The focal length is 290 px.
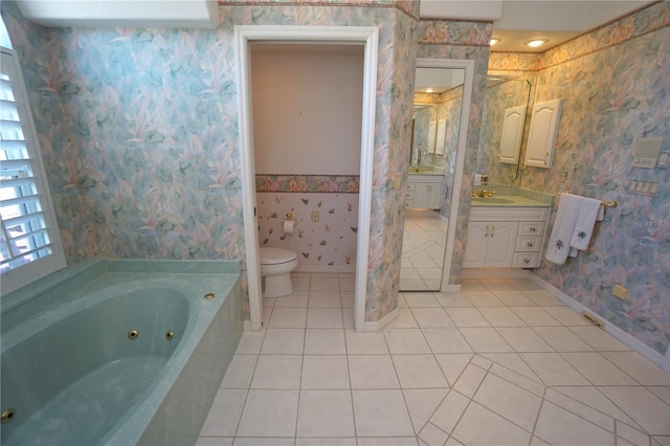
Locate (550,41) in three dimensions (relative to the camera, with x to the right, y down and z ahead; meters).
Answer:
(1.96, -1.66, 2.64)

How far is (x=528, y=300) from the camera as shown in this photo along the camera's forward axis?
2.75 meters

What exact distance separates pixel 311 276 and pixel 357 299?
1.11 metres

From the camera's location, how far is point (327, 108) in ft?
9.73

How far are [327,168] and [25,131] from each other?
2209mm

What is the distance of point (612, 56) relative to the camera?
7.36ft

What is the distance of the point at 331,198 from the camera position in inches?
124

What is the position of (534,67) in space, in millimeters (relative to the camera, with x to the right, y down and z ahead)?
(2050, -1598, 2982)

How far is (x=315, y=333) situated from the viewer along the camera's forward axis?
2240 mm

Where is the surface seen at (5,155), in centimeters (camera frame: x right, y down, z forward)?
(-169, -35, 149)

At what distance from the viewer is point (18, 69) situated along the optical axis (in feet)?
5.03

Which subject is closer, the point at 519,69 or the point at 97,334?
the point at 97,334

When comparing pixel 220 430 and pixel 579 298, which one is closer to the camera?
pixel 220 430

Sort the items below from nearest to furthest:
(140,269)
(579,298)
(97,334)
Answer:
1. (97,334)
2. (140,269)
3. (579,298)

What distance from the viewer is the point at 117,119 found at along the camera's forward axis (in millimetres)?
1857

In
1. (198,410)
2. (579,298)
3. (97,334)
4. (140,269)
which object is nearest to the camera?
(198,410)

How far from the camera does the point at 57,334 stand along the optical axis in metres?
1.54

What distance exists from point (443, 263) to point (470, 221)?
50 cm

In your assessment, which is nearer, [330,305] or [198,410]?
[198,410]

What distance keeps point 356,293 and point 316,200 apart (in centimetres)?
128

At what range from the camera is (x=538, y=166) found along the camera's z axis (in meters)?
3.00

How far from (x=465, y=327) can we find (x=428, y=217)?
1.01 metres

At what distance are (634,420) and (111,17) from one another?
3.57 m
